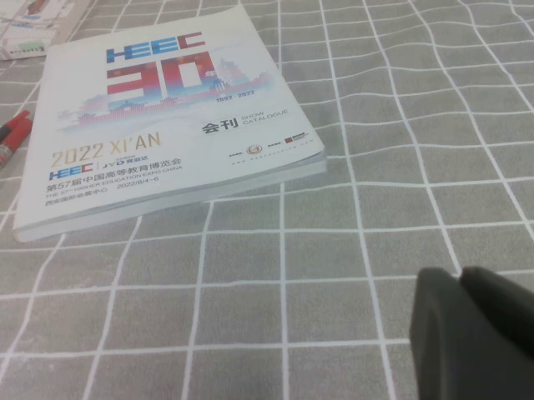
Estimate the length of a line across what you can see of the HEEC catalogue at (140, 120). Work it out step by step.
True size ≈ 20.1 cm
Edges: (28, 146), (288, 87)
Size in the image = sqrt((288 - 28)^2 + (146 - 87)^2) = 267 px
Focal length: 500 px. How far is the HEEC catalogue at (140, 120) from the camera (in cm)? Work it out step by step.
Depth = focal length * true size / size in the image = 500 * 20.1 / 267 = 37.6 cm
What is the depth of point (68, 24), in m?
0.553
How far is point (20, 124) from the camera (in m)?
0.413
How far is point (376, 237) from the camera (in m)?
0.287
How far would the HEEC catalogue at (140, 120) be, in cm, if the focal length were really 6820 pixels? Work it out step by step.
Depth = focal length * true size / size in the image = 6820 * 20.1 / 267 = 513.4 cm
